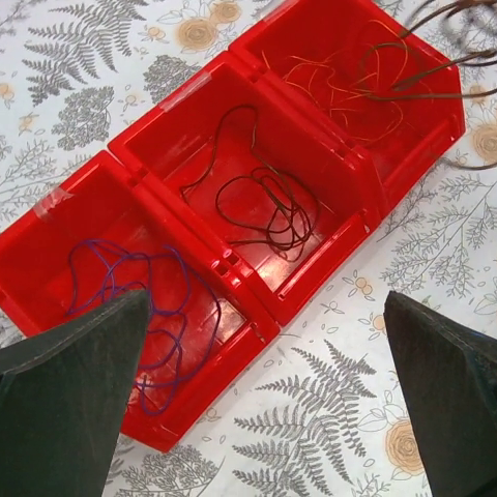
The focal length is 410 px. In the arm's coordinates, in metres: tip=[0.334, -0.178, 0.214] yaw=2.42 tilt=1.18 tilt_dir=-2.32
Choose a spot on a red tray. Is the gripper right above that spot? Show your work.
Red tray: pixel (22, 268)
Spot straight below the gripper: (255, 338)
Gap right in the picture ≈ -0.168 m
Gap up in the picture ≈ 0.045 m
Picture right, in the arm's axes = (cos(yaw), sin(yaw)) = (cos(2.42), sin(2.42)) = (-0.751, 0.661)
Picture up, in the arm's axes = (-sin(yaw), cos(yaw)) = (-0.661, -0.751)
Move = gap right × picture right + gap up × picture up = -0.168 × (-0.751, 0.661) + 0.045 × (-0.661, -0.751) = (0.096, -0.145) m
Goal = tip + move = (0.334, -0.178) + (0.096, -0.145) = (0.430, -0.323) m
Distance to move = √(0.096² + (-0.145)²) = 0.174 m
Lined up (within 0.02 m)? 0.174 ≥ 0.02, so no
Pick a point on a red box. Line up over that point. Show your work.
Red box: pixel (167, 147)
Spot straight below the gripper: (255, 338)
Gap right in the picture ≈ -0.074 m
Gap up in the picture ≈ 0.149 m
Picture right, in the arm's axes = (cos(yaw), sin(yaw)) = (cos(2.42), sin(2.42)) = (-0.751, 0.661)
Picture up, in the arm's axes = (-sin(yaw), cos(yaw)) = (-0.661, -0.751)
Move = gap right × picture right + gap up × picture up = -0.074 × (-0.751, 0.661) + 0.149 × (-0.661, -0.751) = (-0.043, -0.161) m
Goal = tip + move = (0.334, -0.178) + (-0.043, -0.161) = (0.291, -0.339) m
Distance to move = √((-0.043)² + (-0.161)²) = 0.167 m
Already lined up (within 0.02 m)? 0.167 ≥ 0.02, so no
